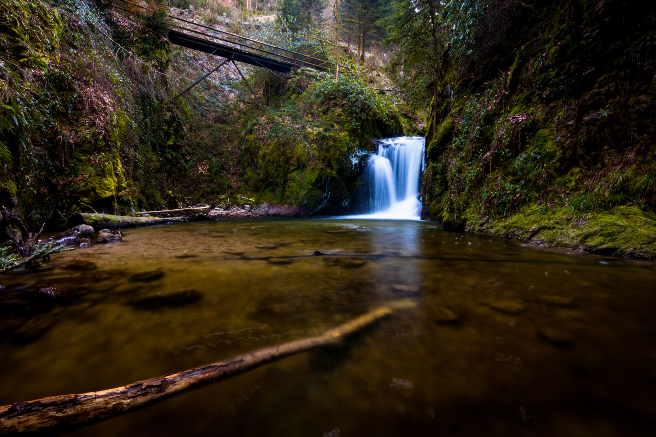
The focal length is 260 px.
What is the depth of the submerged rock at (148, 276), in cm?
288.3
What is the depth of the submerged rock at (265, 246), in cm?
451.6
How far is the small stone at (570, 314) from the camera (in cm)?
188.4
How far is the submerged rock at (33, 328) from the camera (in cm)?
174.7
